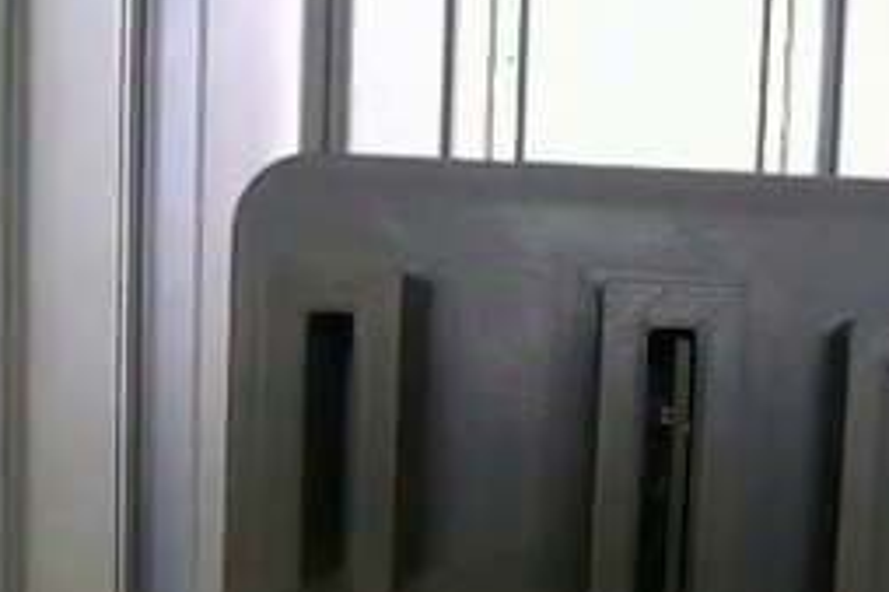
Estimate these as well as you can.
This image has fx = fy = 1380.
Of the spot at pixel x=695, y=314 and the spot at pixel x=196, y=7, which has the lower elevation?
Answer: It's the spot at pixel x=196, y=7.
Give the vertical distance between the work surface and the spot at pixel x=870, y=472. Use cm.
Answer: Its height is 1.6 centimetres.
